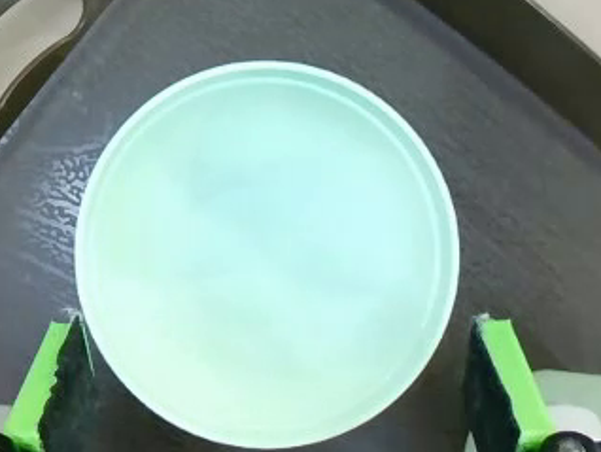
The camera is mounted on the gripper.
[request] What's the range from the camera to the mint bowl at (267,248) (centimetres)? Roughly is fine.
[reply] 22 centimetres.
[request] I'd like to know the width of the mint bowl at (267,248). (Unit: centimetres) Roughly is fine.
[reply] 11 centimetres.
